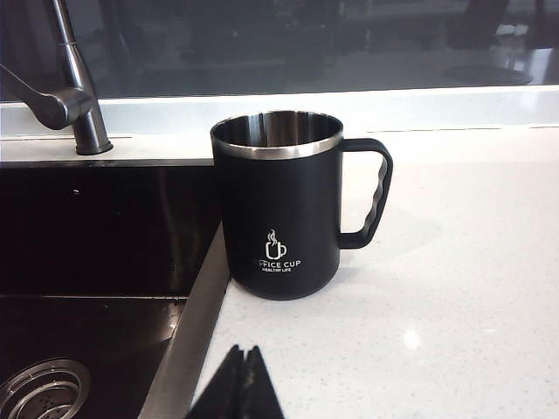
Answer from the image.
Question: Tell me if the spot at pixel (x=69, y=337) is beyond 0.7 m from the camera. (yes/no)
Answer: No

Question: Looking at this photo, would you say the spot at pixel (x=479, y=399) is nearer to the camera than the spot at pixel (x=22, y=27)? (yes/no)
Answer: Yes

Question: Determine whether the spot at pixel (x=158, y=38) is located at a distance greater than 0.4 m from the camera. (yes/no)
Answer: Yes

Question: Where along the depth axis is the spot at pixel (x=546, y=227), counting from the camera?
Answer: 0.337 m

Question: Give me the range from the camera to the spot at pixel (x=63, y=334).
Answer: 0.471 m

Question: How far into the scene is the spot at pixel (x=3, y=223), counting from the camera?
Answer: 0.516 m

